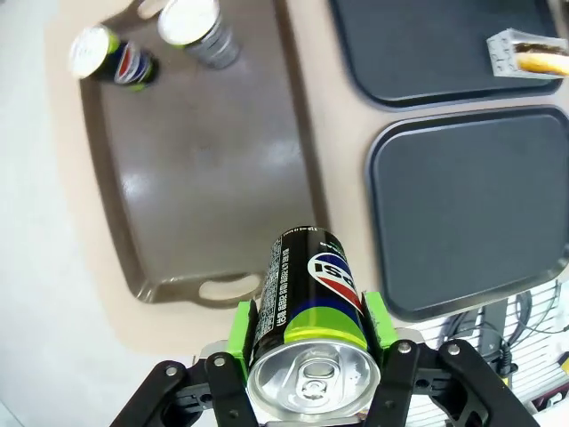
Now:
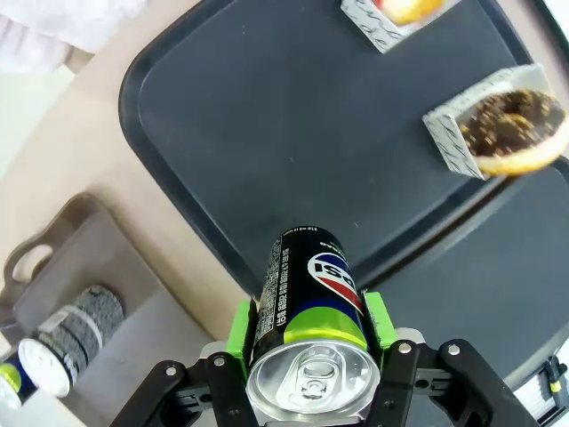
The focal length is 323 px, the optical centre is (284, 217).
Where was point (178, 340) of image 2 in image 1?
[262, 100]
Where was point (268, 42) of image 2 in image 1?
out of view
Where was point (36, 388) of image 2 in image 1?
[114, 74]
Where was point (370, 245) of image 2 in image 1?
[434, 90]
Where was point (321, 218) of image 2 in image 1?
[410, 57]
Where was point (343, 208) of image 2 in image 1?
[425, 59]
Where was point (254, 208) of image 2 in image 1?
[372, 31]
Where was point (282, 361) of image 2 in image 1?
moved
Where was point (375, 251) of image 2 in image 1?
[436, 96]
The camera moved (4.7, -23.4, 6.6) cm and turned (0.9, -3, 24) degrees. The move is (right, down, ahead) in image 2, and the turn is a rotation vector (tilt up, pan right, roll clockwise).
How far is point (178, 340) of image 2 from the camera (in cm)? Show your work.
Match in image 1: (262, 100)
Lens distortion: too large to triangulate
Depth: about 29.5 cm
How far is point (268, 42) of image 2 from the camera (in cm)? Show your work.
Match in image 1: out of view, so can't triangulate
Depth: about 22.8 cm
